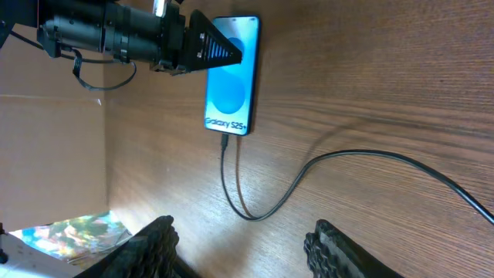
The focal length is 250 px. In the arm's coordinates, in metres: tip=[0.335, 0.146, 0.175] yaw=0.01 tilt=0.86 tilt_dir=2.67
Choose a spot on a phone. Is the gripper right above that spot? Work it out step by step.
Phone: at (230, 86)
Where the gripper would land: (393, 168)
Offset right in the image ≈ -0.208 m
Offset up in the image ≈ 0.092 m
Image right, in the arm's axes = (cos(yaw), sin(yaw)) = (cos(0.01), sin(0.01)) = (1.000, 0.010)
Image up, in the arm's axes = (-sin(yaw), cos(yaw)) = (-0.010, 1.000)
Move = offset right × image right + offset up × image up = -0.208 × (1.000, 0.010) + 0.092 × (-0.010, 1.000) = (-0.209, 0.090) m
Target = tip + move = (0.335, 0.146) + (-0.209, 0.090) = (0.126, 0.236) m
Distance to move = √((-0.209)² + 0.090²) = 0.228 m
Lined up (within 0.02 m)? 0.228 ≥ 0.02, so no
